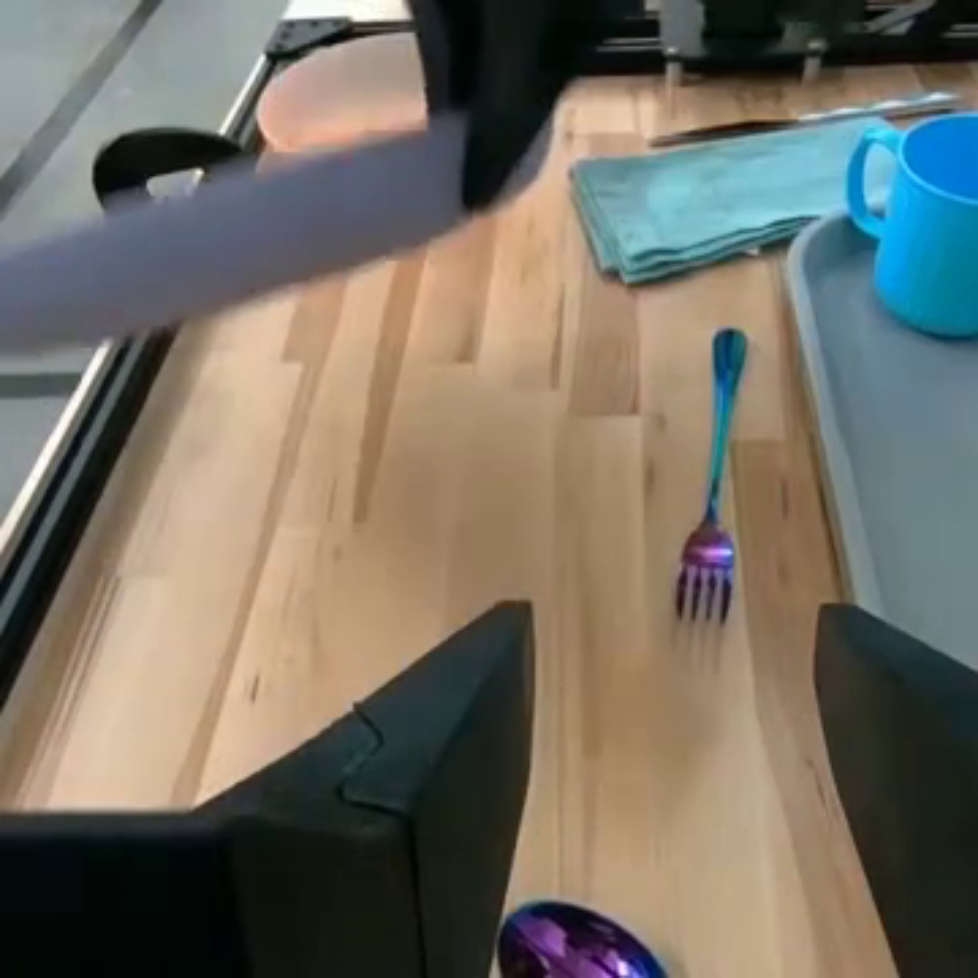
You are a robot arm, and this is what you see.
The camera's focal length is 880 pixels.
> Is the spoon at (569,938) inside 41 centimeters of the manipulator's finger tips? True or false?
true
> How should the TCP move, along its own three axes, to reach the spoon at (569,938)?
left: 2.4 centimeters, down: 17.5 centimeters, forward: 12.0 centimeters
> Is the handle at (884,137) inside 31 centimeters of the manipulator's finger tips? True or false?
false
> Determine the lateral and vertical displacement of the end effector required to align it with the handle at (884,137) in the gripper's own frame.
right: 13.8 centimeters, up: 7.7 centimeters
